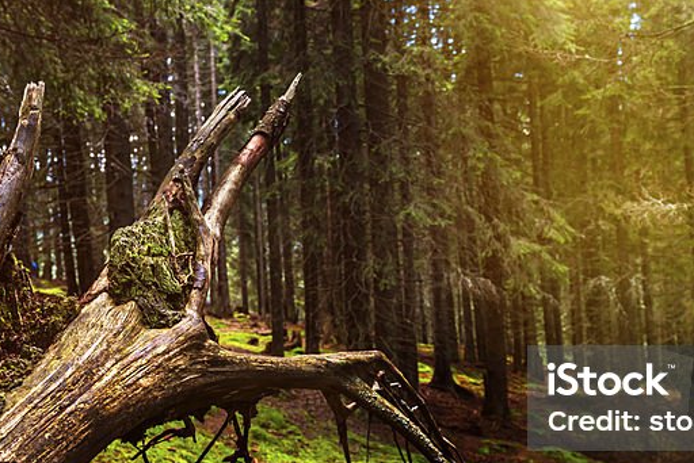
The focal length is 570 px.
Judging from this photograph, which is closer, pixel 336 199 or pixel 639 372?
pixel 336 199

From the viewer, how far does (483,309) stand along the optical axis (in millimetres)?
9025

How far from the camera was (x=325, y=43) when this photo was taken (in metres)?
7.44

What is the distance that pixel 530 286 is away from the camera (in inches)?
320

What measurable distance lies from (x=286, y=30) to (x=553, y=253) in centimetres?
538

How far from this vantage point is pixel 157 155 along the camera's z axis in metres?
10.0

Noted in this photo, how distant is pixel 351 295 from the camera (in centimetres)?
636

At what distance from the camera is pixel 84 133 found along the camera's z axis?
880 cm

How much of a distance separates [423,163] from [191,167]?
5.10 m

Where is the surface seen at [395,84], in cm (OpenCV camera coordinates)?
(69, -201, 787)

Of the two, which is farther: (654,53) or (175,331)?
(654,53)

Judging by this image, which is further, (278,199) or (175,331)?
(278,199)

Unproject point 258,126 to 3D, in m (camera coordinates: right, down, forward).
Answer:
(-0.37, -0.45, 2.49)

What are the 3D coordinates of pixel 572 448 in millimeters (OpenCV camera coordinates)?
(3753, 3595, 9091)

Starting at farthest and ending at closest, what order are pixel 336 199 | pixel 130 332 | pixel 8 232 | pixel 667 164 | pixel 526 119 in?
pixel 526 119 → pixel 667 164 → pixel 336 199 → pixel 8 232 → pixel 130 332

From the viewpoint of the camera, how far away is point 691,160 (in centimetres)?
1026

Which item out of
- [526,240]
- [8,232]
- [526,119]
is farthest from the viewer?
[526,119]

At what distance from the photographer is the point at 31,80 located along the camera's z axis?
565 cm

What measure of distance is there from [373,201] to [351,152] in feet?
2.07

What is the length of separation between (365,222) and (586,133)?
717cm

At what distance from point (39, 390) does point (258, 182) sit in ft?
38.9

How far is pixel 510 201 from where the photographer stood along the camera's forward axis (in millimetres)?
8522

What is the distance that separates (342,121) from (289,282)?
8.17 meters
